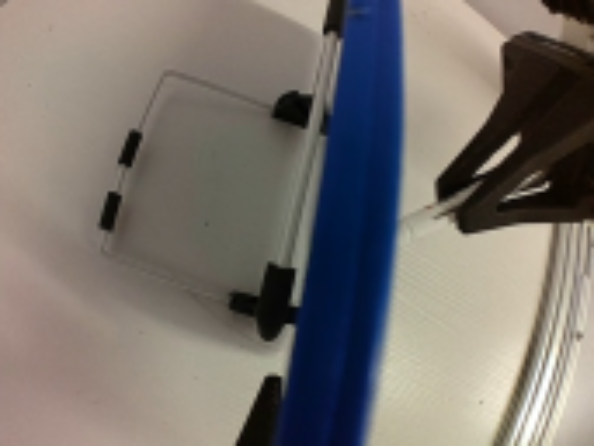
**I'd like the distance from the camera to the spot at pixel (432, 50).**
The spot at pixel (432, 50) lies at roughly 360 mm from the camera.

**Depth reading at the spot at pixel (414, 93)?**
The distance from the camera to the spot at pixel (414, 93) is 328 mm.

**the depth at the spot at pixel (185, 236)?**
The depth of the spot at pixel (185, 236) is 232 mm.

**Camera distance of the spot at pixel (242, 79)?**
The estimated depth of the spot at pixel (242, 79) from the camera is 276 mm.

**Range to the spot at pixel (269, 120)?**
Measured from the camera, the spot at pixel (269, 120) is 273 mm away.

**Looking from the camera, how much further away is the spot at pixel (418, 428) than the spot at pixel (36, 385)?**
Seen from the camera, the spot at pixel (418, 428) lies further off than the spot at pixel (36, 385) by about 67 mm.

